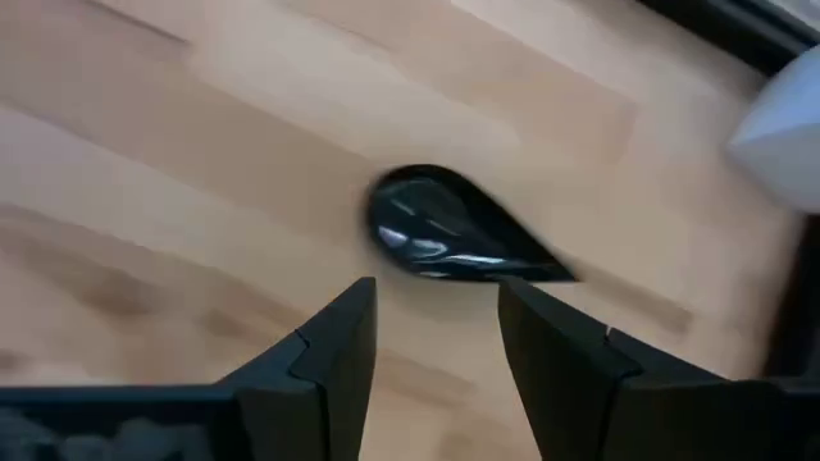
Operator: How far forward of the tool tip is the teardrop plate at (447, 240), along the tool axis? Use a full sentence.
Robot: The along-axis distance from the fingertips to the teardrop plate at (447, 240) works out to 69 mm.
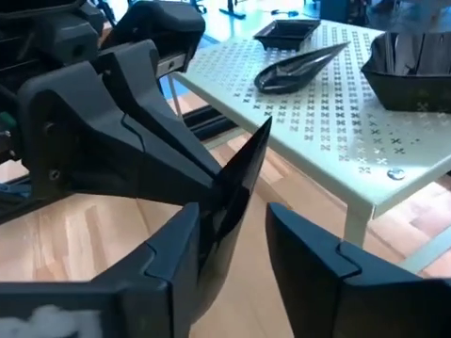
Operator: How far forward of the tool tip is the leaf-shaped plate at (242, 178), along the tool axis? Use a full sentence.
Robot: The along-axis distance from the fingertips to the leaf-shaped plate at (242, 178) works out to 6 mm.
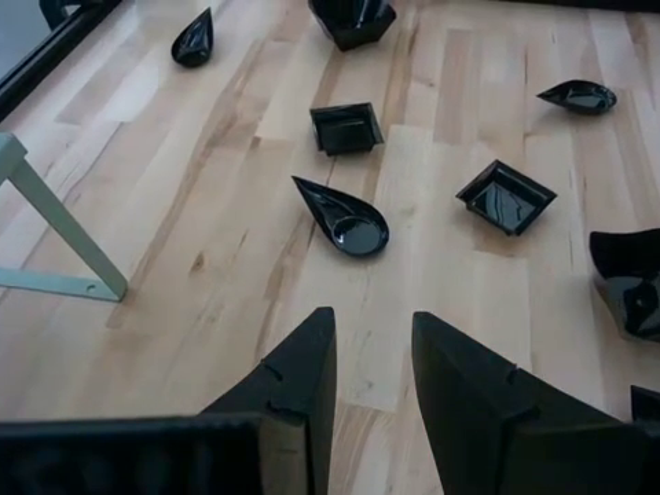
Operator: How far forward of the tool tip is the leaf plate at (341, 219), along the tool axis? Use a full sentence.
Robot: The along-axis distance from the fingertips to the leaf plate at (341, 219) works out to 255 mm.
